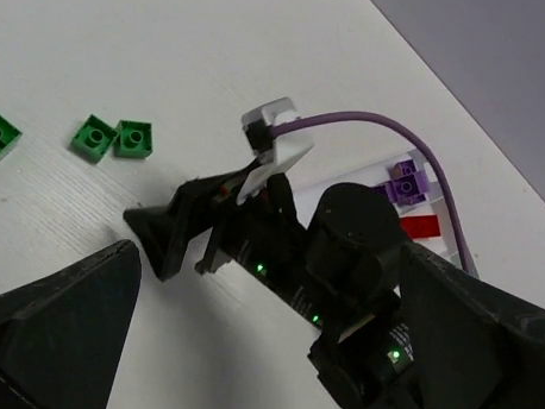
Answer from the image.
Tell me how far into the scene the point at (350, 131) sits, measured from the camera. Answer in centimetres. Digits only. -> 64.5
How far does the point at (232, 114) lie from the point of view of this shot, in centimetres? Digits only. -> 55.5
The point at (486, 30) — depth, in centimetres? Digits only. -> 67.0
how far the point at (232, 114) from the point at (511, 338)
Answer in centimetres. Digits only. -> 50.5
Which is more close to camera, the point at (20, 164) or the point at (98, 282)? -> point at (98, 282)
